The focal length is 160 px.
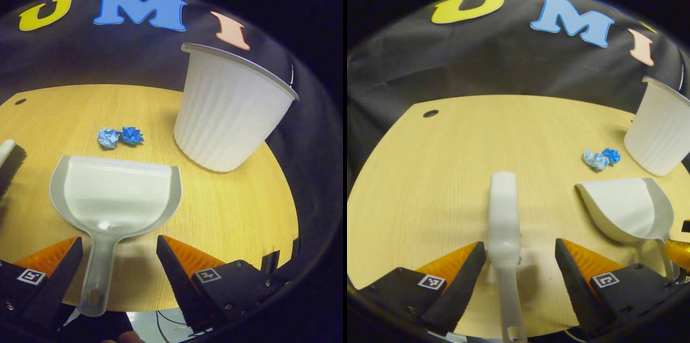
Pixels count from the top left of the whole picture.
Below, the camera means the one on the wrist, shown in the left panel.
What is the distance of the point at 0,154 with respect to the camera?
0.402 ft

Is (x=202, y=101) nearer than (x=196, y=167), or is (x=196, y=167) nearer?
(x=202, y=101)

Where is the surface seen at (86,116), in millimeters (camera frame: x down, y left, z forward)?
(-149, 180, 302)

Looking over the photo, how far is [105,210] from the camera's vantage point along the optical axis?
0.616 feet

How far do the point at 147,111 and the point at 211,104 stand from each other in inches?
8.87

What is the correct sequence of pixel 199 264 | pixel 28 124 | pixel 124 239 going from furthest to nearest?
pixel 28 124, pixel 124 239, pixel 199 264

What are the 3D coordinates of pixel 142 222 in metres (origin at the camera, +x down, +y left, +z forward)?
(0.077, 0.035, 0.195)

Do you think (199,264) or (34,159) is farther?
(34,159)

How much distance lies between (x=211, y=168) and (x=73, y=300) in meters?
0.32

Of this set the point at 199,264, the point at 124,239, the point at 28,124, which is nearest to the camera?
the point at 199,264

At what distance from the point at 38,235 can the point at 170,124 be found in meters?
0.36

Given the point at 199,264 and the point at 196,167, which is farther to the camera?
the point at 196,167

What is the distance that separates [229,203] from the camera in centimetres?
26.9

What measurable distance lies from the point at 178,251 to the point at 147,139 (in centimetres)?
24.4

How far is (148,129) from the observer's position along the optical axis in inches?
12.83

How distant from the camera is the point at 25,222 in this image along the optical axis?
5.17 inches

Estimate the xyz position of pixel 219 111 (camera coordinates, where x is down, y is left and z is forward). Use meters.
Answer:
(-0.090, -0.071, 0.193)

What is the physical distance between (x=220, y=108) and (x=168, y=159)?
14.2cm

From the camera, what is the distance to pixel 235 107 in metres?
0.17

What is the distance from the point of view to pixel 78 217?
0.549 feet

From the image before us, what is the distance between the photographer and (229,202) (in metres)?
0.27

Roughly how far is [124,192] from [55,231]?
11.5 cm

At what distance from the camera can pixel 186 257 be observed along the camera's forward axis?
0.340 ft
